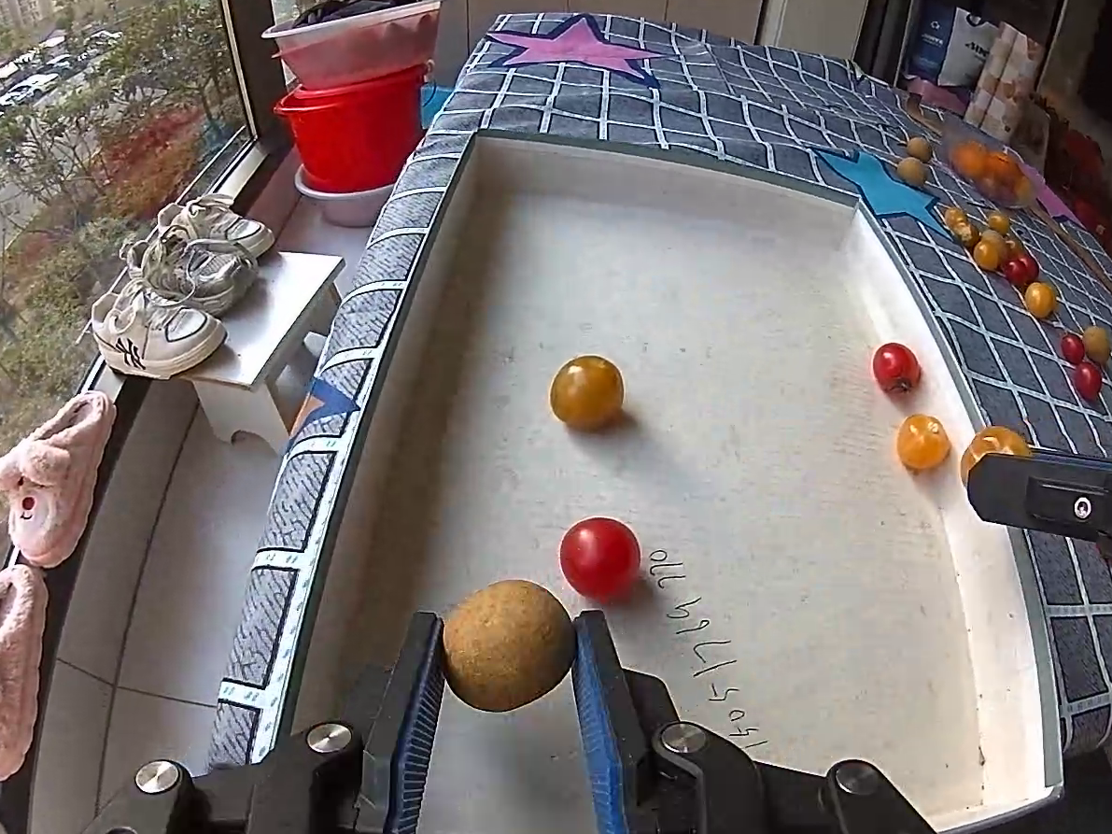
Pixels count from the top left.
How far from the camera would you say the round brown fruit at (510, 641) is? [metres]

0.106 m

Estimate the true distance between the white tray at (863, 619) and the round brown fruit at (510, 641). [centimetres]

12.0 cm

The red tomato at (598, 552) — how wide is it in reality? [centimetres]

2.0 cm

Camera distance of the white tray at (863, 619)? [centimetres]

15.1 cm

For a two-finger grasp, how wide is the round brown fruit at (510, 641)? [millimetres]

27 mm

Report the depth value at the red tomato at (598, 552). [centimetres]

14.1 cm

